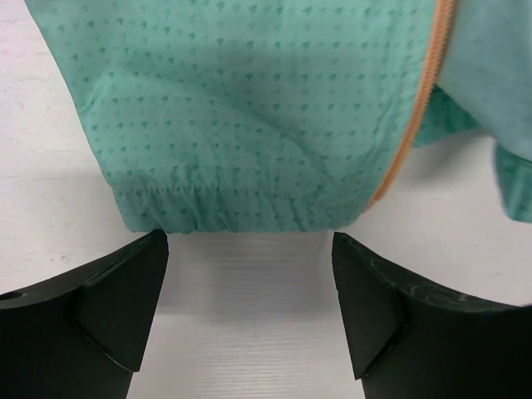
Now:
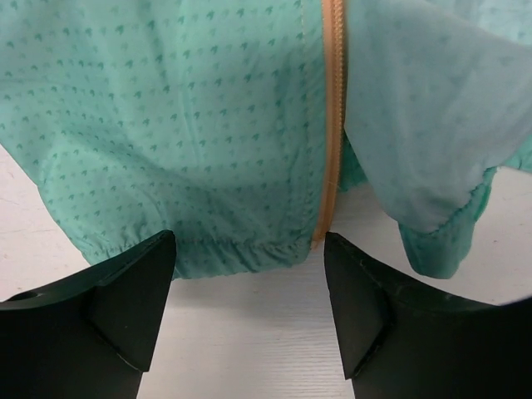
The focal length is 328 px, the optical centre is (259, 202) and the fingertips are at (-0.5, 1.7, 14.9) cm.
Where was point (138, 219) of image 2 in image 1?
[191, 160]
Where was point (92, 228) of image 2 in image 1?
[140, 163]
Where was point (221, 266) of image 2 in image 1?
[272, 221]
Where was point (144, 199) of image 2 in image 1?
[200, 139]
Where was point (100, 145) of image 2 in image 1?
[168, 69]
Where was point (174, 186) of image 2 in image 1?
[242, 127]
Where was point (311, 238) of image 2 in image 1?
[367, 201]
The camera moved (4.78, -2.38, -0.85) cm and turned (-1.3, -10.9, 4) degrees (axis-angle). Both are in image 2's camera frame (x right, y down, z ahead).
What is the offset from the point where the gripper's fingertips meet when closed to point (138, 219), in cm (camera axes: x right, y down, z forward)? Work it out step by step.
Same point in image 1: (191, 160)
Lens distortion: small
With the camera's turn undone = (191, 160) rotated by (1.3, 10.9, -4) degrees = (251, 156)
Shift in x = 251 - 138 = 113 px
Pixels from centre = 251 - 259 = -8 px
Depth = (focal length * move right - pixels from centre * move ahead) / shift = (328 * 4.78 - (-8) * (-0.85)) / 113 = (1567.84 - 6.8) / 113 = 1561.04 / 113 = 13.8 cm
Right of the camera = (x - centre x) * depth / focal length = (138 - 259) * 13.8 / 328 = -5.1 cm
Down from the camera = (y - centre y) * depth / focal length = (219 - 202) * 13.8 / 328 = 0.7 cm
Offset = (right, down, depth) - fingertips = (-5.1, 0.7, 13.8) - (-0.5, 1.7, 14.9) = (-4.6, -1.0, -1.1) cm
Between the fingers? maybe
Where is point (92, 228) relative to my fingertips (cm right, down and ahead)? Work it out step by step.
Same point in image 1: (140, 163)
Lens distortion: small
With the camera's turn undone = (140, 163) rotated by (1.3, 10.9, -4) degrees = (204, 163)
Shift in x = 204 - 92 = 112 px
Pixels from centre = 204 - 259 = -55 px
Depth = (focal length * move right - pixels from centre * move ahead) / shift = (328 * 4.78 - (-55) * (-0.85)) / 112 = (1567.84 - 46.75) / 112 = 1521.09 / 112 = 13.6 cm
Right of the camera = (x - centre x) * depth / focal length = (92 - 259) * 13.6 / 328 = -6.9 cm
Down from the camera = (y - centre y) * depth / focal length = (228 - 202) * 13.6 / 328 = 1.1 cm
Offset = (right, down, depth) - fingertips = (-6.9, 1.1, 13.6) - (-0.5, 1.7, 14.9) = (-6.4, -0.6, -1.3) cm
Between the fingers? no
